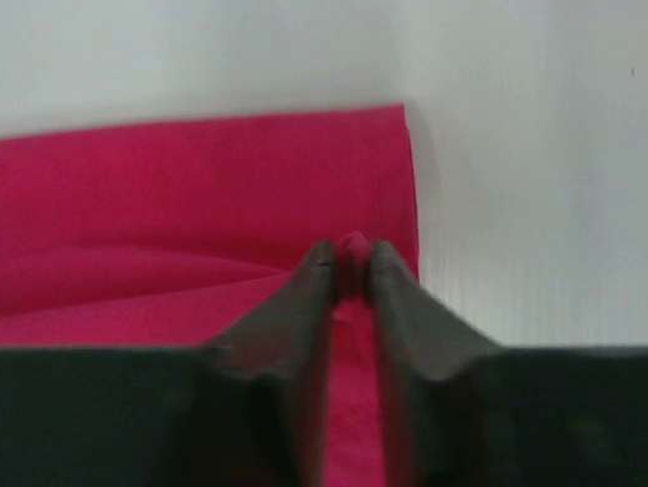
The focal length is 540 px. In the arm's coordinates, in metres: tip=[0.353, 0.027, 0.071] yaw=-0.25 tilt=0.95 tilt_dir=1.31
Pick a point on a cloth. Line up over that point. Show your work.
Cloth: pixel (106, 235)
Where the gripper would land: (353, 245)
Offset right in the picture ≈ -0.093 m
Offset up in the picture ≈ 0.004 m
Picture right, in the arm's axes = (cos(yaw), sin(yaw)) = (cos(-0.25), sin(-0.25)) = (0.969, -0.247)
Picture up, in the arm's axes = (-sin(yaw), cos(yaw)) = (0.247, 0.969)
Move = offset right * picture right + offset up * picture up = -0.093 * (0.969, -0.247) + 0.004 * (0.247, 0.969) = (-0.089, 0.027) m
New position = tip + move = (0.353, 0.027) + (-0.089, 0.027) = (0.264, 0.054) m
Length of the move = sqrt((-0.089)^2 + 0.027^2) = 0.093 m
Lined up already (within 0.02 m)? 0.093 >= 0.02, so no
